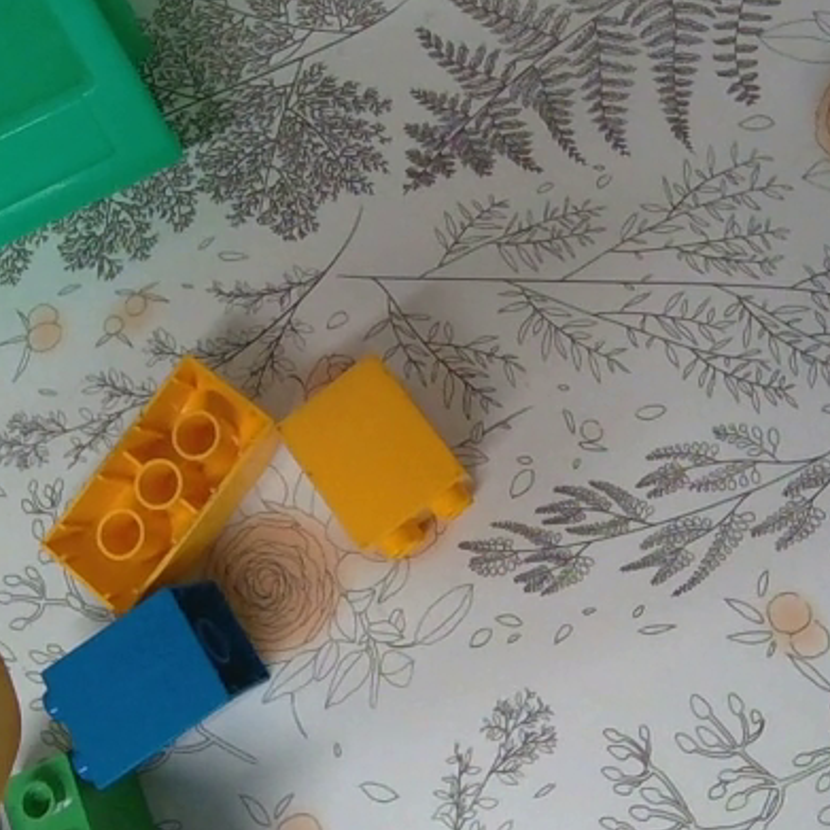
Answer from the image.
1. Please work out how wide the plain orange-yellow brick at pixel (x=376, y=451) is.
3.1 centimeters
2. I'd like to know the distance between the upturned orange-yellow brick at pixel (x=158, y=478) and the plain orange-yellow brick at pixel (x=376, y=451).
6.5 centimeters
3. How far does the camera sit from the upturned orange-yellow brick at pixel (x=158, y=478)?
22.3 centimeters
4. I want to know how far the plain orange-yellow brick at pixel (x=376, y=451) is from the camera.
20.1 centimeters
